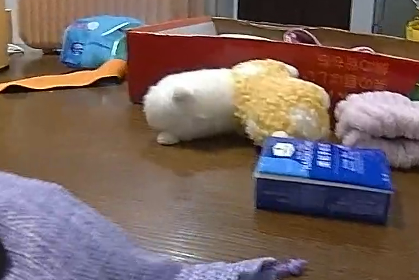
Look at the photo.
Q1. Whats the length of the blue packet at <326, 170>
A1. In real life, the blue packet at <326, 170> is about 7.3 cm long.

